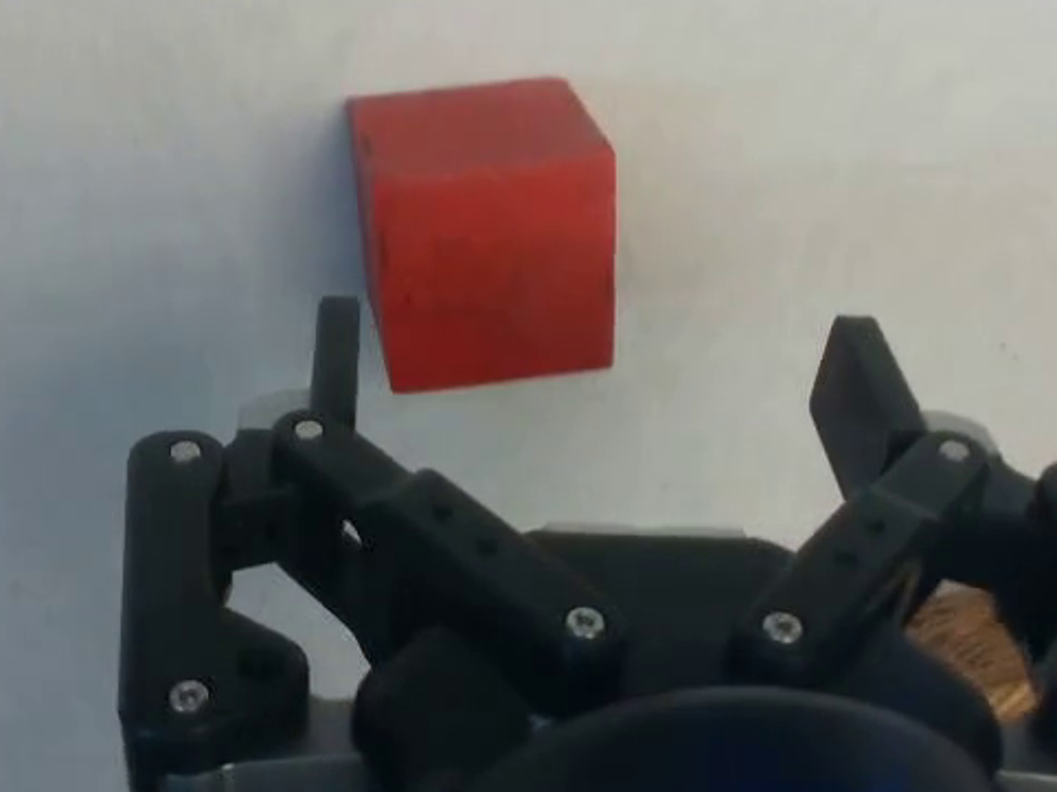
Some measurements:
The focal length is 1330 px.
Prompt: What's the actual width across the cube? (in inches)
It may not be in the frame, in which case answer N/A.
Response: Around 1.9 inches, I'd say.

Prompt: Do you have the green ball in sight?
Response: No

